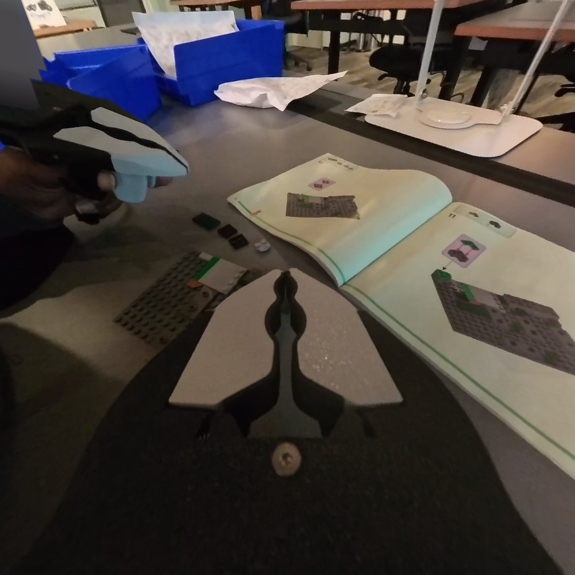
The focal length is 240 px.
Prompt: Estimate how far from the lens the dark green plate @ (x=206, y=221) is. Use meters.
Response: Roughly 0.283 meters from the viewpoint.

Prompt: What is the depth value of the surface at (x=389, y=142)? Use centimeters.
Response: That's 37.5 centimeters.

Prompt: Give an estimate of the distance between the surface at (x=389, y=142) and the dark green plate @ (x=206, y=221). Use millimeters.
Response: Around 303 millimeters, point to point.

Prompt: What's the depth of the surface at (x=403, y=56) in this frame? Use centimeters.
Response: It's about 172.1 centimeters away.

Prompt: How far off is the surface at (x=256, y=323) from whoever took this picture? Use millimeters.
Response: I'd say 90 millimeters.

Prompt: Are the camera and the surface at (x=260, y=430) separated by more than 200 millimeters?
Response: No.

